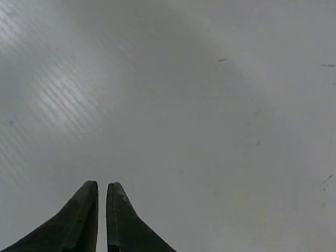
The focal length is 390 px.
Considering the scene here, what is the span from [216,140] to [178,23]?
0.090 m

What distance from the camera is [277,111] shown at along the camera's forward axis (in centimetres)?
29.7

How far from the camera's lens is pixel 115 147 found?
27.5cm

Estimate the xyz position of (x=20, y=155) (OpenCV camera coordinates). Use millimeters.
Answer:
(-104, 21, 264)

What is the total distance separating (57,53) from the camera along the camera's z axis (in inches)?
10.90

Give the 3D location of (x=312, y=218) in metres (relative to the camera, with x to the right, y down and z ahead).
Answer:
(0.103, 0.067, 0.291)

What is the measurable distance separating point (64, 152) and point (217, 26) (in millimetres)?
146

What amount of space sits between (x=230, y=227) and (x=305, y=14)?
0.169 meters

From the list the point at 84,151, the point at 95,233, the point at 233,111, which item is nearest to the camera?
the point at 95,233

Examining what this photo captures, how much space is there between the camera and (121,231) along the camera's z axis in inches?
3.64

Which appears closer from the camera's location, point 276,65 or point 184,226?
point 184,226

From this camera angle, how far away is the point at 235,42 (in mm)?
298

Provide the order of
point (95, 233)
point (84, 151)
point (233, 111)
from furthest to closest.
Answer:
1. point (233, 111)
2. point (84, 151)
3. point (95, 233)

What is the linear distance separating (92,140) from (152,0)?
0.370ft

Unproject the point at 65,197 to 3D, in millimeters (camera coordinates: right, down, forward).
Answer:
(-72, 50, 265)

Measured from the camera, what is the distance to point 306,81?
30.3 cm

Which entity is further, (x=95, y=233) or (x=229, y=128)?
(x=229, y=128)

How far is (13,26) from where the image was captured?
0.274m

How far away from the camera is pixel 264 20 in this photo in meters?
0.304

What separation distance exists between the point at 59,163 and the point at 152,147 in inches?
2.62

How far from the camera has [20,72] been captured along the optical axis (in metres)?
0.271

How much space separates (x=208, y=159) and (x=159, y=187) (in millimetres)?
41
